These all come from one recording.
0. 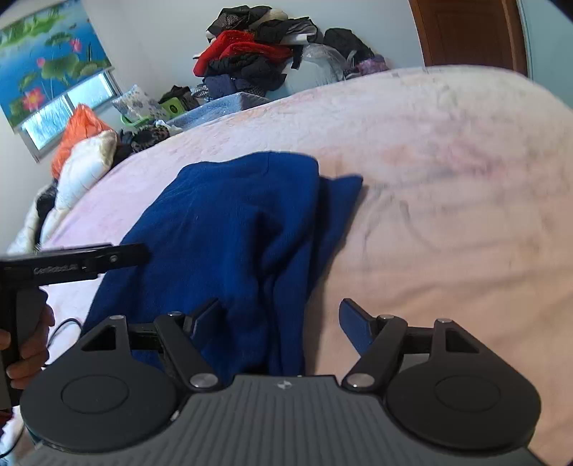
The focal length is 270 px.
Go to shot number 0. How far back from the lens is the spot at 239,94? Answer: 32.8 inches
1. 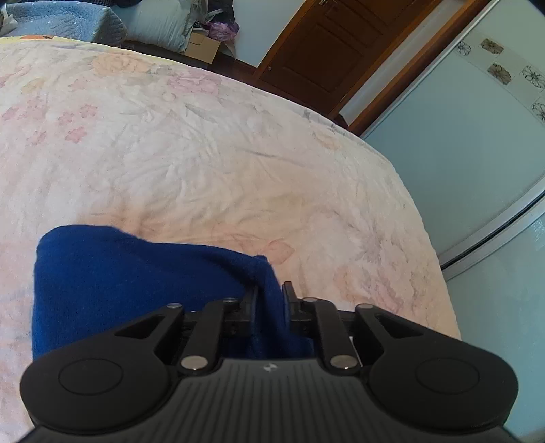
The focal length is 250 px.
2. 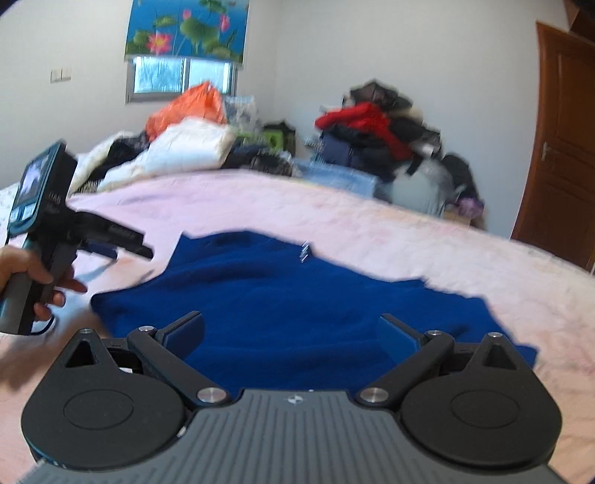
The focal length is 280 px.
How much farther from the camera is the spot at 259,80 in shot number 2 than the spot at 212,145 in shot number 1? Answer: 91.0 inches
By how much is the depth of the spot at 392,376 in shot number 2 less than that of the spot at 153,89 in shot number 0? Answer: 90.7 inches
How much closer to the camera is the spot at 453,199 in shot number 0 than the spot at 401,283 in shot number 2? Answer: 7.2 inches
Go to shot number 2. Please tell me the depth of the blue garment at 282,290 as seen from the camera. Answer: 12.4 inches
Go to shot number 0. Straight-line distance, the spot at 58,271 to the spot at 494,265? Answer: 12.1 inches
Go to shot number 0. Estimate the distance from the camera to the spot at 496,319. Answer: 4.3 inches
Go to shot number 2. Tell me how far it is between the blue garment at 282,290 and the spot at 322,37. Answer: 113.7 inches
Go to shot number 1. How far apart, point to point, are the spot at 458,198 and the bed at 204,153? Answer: 33.7 inches
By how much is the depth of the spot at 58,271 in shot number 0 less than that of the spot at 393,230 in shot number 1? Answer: 10.1 inches
